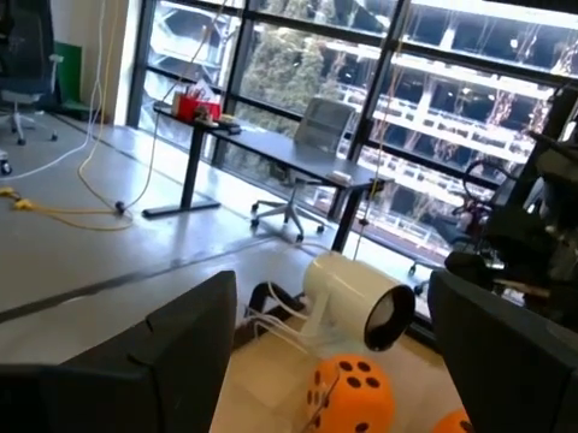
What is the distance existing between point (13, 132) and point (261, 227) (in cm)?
255.5

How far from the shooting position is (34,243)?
215.5cm

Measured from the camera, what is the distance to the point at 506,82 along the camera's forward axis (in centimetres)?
276.8

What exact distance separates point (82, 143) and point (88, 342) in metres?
2.98

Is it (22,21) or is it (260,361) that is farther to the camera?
(22,21)

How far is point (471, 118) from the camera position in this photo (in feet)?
9.53

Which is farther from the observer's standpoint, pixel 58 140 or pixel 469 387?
pixel 58 140

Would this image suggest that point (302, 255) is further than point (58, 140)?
No

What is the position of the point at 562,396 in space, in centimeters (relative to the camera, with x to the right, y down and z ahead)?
(4.2, 2.8, 5.9)

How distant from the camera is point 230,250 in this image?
269.4cm

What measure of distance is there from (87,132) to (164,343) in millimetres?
4966

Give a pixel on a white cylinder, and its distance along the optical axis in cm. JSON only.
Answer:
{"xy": [355, 306], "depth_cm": 54.1}

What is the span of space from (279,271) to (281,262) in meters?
0.12

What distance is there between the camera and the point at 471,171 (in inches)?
113.63

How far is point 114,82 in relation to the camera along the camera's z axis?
4.45m

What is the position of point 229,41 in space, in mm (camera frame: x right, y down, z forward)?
(-605, -1781, 3970)

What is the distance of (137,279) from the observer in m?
2.10

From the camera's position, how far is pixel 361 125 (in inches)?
130.83
